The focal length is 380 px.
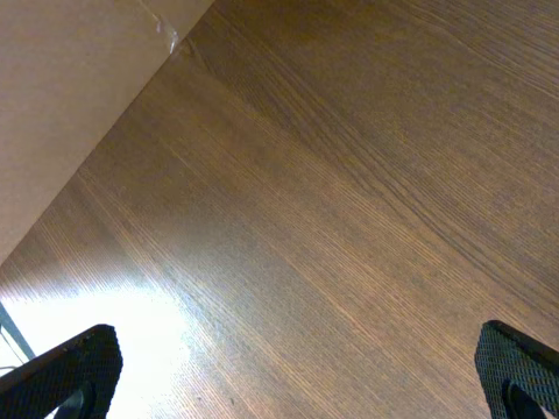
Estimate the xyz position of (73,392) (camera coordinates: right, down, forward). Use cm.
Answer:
(-4.2, 3.8, 8.0)

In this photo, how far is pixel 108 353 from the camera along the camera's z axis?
0.094 metres

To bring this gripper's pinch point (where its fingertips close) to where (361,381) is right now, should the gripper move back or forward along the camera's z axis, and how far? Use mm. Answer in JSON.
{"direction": "forward", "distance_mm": 234}

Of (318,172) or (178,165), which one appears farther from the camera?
(178,165)

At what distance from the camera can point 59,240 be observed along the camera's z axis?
0.478 m

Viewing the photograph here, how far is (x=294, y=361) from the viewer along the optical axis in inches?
13.88

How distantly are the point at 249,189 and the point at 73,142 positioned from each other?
0.226m

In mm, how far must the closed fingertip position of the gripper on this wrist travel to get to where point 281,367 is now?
285

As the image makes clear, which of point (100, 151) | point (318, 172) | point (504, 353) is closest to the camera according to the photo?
point (504, 353)

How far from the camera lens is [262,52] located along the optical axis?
43.6 cm

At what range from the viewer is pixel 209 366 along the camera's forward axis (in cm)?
38.0

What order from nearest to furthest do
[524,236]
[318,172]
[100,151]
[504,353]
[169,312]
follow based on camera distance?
[504,353] → [524,236] → [318,172] → [169,312] → [100,151]

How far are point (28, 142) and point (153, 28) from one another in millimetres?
184

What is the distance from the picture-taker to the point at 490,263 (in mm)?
313

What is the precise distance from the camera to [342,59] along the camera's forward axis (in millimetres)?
401

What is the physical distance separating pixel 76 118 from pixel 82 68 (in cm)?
6.1

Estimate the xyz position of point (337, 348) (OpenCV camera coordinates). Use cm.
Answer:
(5.3, 12.7, 34.2)

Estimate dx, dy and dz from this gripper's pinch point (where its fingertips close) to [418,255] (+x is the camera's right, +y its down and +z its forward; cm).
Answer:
(12.1, 0.8, 23.9)

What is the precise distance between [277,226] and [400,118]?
0.533 ft

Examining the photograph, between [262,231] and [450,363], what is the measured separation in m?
0.210

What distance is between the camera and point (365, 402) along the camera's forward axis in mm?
325

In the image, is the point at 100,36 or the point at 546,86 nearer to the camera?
the point at 546,86

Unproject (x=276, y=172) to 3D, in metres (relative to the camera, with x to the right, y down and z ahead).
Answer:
(-0.002, -0.038, 0.398)

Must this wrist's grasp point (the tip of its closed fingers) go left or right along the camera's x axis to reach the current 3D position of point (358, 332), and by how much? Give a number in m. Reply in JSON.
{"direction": "right", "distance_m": 0.067}

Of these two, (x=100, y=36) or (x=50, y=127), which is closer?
(x=100, y=36)

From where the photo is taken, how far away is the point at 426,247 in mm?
333

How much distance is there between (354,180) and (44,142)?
1.126ft
